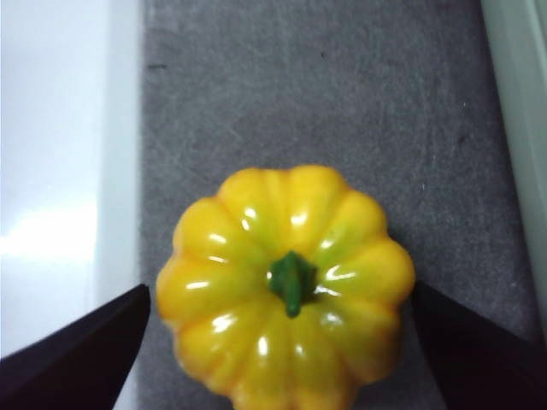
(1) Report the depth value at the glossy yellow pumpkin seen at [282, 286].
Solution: 10.2cm
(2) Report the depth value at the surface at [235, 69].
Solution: 18.1cm
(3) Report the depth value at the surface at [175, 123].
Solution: 17.7cm
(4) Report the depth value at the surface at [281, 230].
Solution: 11.1cm
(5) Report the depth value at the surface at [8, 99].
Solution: 18.3cm
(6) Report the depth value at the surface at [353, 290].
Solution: 10.8cm
